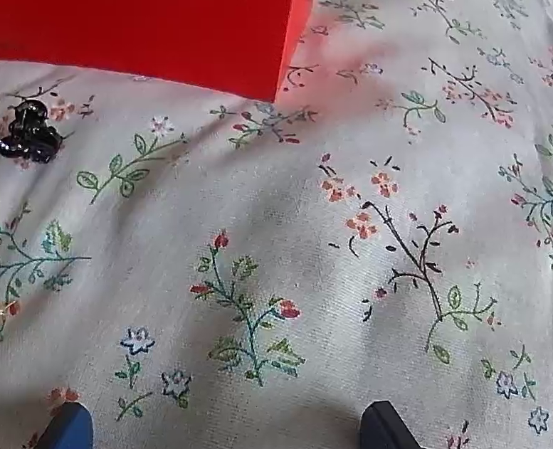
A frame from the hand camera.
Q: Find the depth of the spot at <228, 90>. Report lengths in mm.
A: 189 millimeters.
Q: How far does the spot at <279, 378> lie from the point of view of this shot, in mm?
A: 122 millimeters.
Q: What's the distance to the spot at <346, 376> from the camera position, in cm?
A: 12.4 centimeters.
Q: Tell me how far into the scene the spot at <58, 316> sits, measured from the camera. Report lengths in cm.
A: 12.6 centimeters.
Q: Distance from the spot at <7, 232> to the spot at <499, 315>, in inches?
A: 7.2 inches.
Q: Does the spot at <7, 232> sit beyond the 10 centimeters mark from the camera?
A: Yes.
